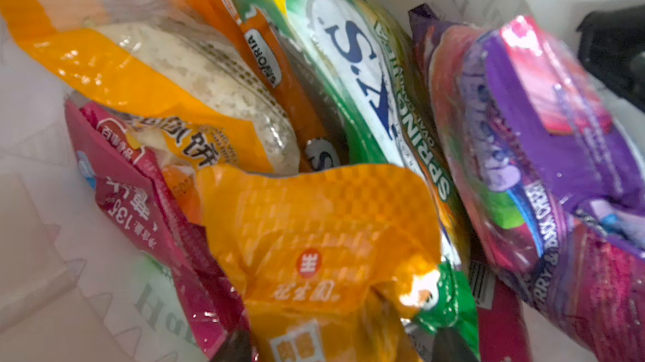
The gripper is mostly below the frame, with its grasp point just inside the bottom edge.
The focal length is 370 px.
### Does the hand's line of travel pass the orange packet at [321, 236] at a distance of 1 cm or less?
no

